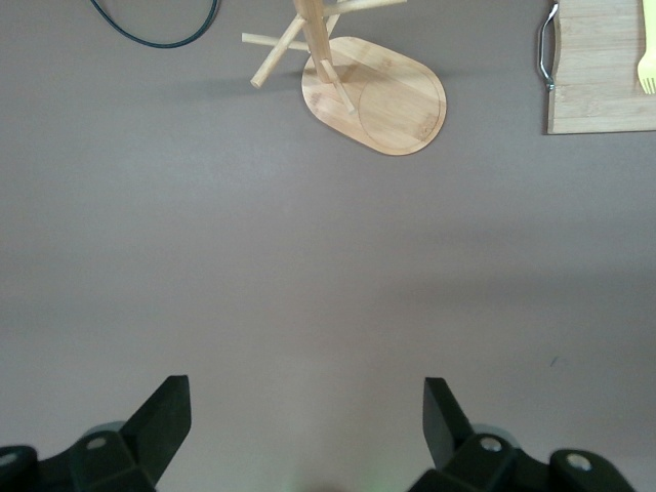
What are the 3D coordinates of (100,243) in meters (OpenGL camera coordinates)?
(-0.376, 0.011, -0.644)

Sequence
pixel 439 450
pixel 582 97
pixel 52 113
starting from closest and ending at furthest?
1. pixel 439 450
2. pixel 582 97
3. pixel 52 113

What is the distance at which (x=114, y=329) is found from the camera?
26.20 inches

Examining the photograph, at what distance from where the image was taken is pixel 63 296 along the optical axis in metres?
0.661

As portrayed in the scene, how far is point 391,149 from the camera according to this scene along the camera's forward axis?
1.941ft

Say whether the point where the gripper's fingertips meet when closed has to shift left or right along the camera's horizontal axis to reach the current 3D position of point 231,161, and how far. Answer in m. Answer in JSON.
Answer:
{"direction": "left", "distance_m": 0.145}

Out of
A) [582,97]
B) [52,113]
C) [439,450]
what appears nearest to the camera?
[439,450]

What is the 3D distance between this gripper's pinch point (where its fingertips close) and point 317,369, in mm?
512

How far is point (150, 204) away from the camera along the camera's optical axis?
0.630 metres

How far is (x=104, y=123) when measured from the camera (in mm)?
615

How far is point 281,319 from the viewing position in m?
0.648

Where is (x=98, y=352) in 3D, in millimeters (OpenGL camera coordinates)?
(-397, -174, -673)

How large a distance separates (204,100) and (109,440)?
0.583 meters

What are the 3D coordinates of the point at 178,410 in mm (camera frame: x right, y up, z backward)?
(-55, -58, -143)

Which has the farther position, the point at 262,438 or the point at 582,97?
the point at 262,438

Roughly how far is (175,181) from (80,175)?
15.6 centimetres

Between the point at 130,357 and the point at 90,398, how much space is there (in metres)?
0.111

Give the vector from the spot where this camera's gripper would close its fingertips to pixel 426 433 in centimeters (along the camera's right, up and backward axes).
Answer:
(4.5, -0.5, 1.9)

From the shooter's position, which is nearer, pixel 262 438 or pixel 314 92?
pixel 314 92

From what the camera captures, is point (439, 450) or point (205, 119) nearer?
point (439, 450)

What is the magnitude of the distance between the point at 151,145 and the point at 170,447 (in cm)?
58.0

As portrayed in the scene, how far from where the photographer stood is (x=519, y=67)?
1.879ft

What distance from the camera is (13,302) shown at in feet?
2.187

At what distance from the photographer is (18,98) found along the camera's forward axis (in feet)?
2.019

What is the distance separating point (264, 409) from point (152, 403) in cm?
59.0

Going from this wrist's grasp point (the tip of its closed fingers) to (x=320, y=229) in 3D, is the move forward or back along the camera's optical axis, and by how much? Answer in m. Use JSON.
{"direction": "forward", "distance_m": 0.459}

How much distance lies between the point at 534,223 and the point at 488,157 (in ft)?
0.411
